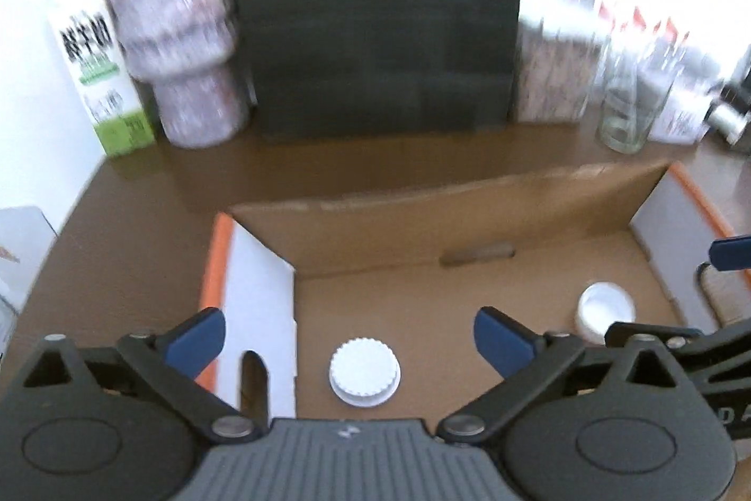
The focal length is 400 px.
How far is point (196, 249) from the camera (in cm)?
31.1
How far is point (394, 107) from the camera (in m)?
0.381
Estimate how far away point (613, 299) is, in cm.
22.0
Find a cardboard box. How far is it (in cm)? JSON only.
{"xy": [407, 209], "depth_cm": 24.4}
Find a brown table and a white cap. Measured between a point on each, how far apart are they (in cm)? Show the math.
Brown table: at (132, 198), depth ≈ 36.7 cm
White cap: at (365, 370), depth ≈ 20.9 cm
Offset in the image plane ≈ 25.7 cm
Depth offset = 36.7 - 20.9 = 15.8 cm
Straight-line distance = √(offset in the image plane² + depth offset²) = √(25.7² + 15.8²) = 30.2 cm
